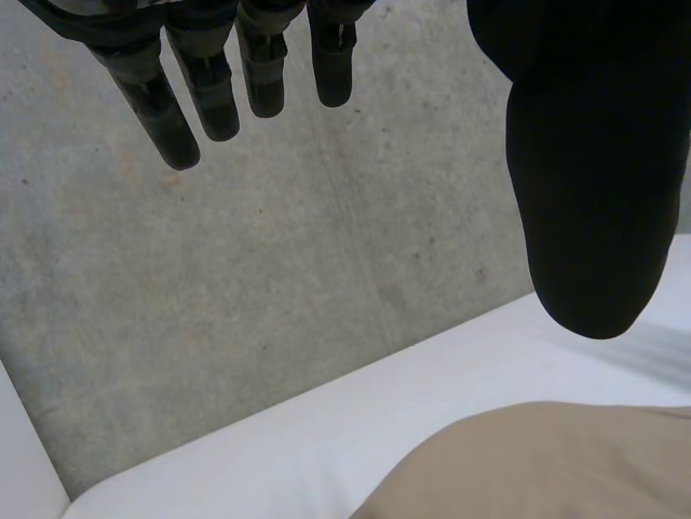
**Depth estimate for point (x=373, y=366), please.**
Roughly 0.750 metres from the viewpoint.

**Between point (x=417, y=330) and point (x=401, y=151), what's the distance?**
Roughly 0.325 metres.

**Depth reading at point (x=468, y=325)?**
About 0.781 metres from the camera.

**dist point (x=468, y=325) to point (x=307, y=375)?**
My estimate is 0.306 metres.

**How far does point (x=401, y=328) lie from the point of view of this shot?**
Approximately 0.776 metres.

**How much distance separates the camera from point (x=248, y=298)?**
Looks like 0.707 metres.

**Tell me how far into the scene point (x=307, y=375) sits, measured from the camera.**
Roughly 0.739 metres from the viewpoint.

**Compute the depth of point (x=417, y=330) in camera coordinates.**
That's 0.783 metres.

